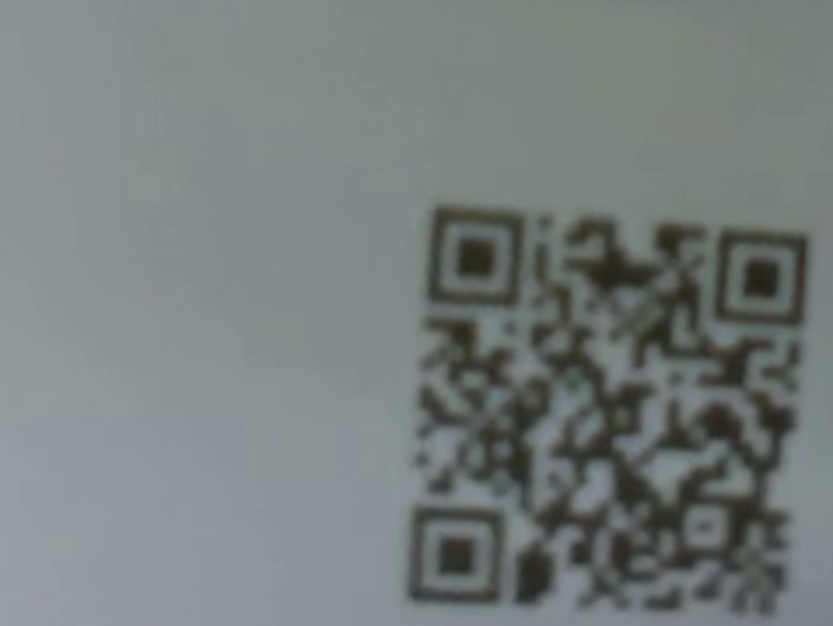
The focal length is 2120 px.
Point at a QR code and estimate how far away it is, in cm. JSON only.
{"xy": [607, 386], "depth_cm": 12.0}
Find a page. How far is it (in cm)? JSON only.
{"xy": [600, 197], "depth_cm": 12.0}
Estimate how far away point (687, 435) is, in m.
0.121
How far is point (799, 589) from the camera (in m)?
0.122
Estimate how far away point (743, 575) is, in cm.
12.1
